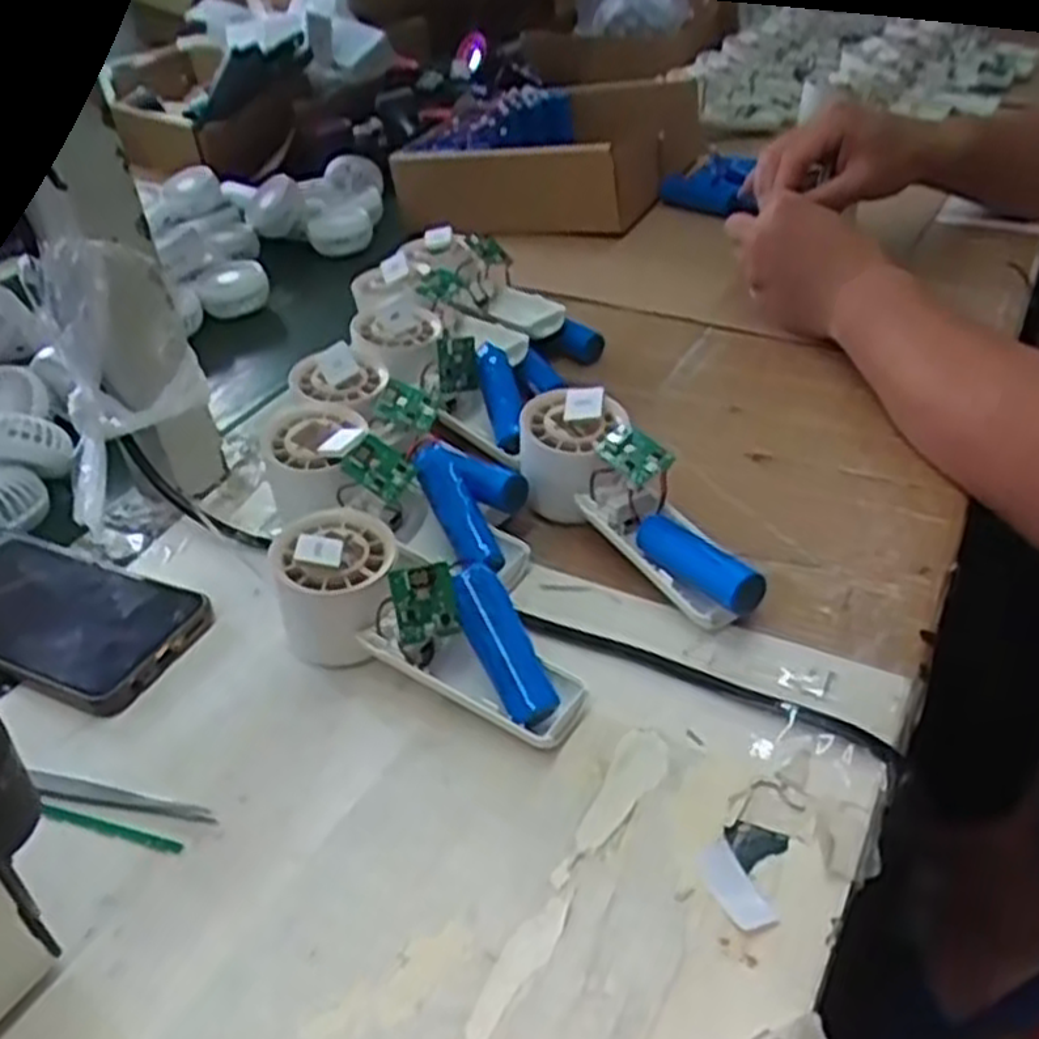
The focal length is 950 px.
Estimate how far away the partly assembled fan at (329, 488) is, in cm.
51.1
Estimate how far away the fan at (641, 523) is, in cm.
48.3
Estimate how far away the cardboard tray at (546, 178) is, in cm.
94.8
